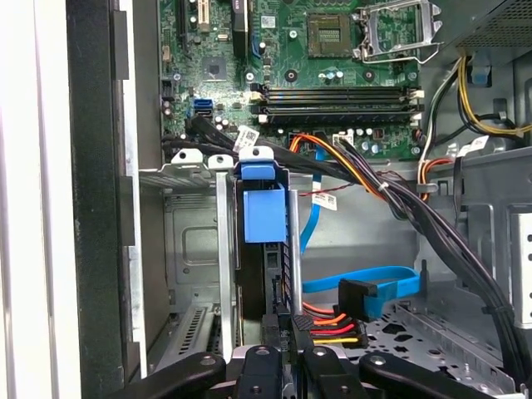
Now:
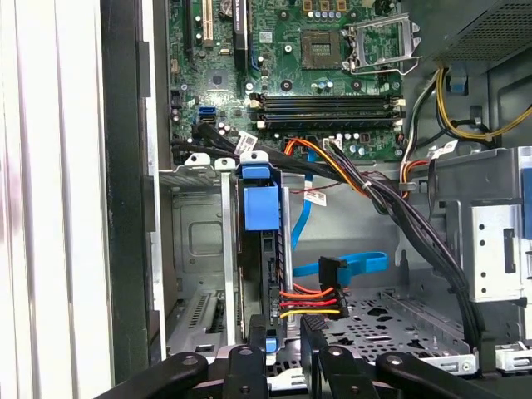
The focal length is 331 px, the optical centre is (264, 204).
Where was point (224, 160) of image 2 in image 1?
[220, 158]
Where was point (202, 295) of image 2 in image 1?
[197, 309]
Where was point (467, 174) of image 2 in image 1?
[502, 174]
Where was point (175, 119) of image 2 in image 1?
[167, 112]
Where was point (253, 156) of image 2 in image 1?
[255, 153]
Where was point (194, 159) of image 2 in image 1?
[182, 156]
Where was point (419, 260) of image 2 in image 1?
[442, 271]
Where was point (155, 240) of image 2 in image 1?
[134, 256]
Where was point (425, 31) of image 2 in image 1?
[447, 13]
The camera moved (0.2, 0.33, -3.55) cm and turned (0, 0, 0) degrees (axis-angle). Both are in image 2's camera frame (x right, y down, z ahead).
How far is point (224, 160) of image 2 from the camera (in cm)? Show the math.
Same point in image 1: (220, 158)
Lens distortion: small
With the camera's turn undone = (220, 158) rotated by (0, 0, 0) degrees = (220, 158)
Disparity in x = 220 - 224 = -4 px, too small to triangulate
Depth ≈ 20.2 cm
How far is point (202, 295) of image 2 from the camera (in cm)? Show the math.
Same point in image 1: (197, 309)
Lens distortion: small
With the camera's turn undone = (197, 309) rotated by (0, 0, 0) degrees = (197, 309)
Disparity in y = 309 - 295 = 14 px
Pixels from centre = 309 - 204 = 105 px
Depth = (focal length · move down - pixels from centre · move ahead) / disparity = (331 · 0.33 - 105 · (-3.55)) / 14 = (109.23 - (-372.75)) / 14 = 481.98 / 14 = 34.4 cm
